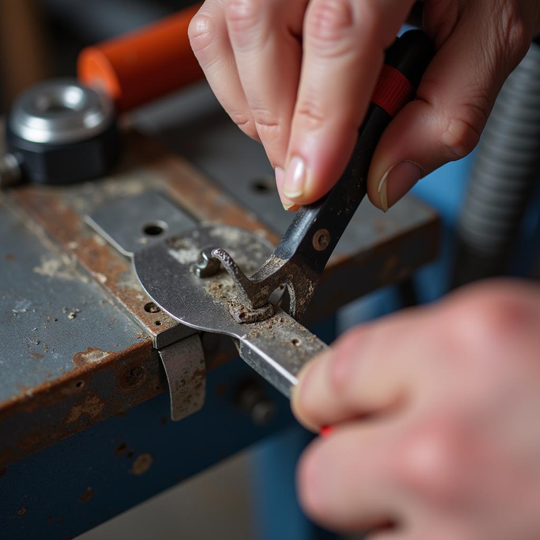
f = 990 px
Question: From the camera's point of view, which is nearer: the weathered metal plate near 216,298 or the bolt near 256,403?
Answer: weathered metal plate

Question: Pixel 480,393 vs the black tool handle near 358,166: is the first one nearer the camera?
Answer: yes

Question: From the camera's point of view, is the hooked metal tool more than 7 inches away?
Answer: yes

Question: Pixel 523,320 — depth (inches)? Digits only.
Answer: 8.3

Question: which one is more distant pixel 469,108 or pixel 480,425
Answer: pixel 469,108

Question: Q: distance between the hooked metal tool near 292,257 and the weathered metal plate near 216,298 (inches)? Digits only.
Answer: 1.1

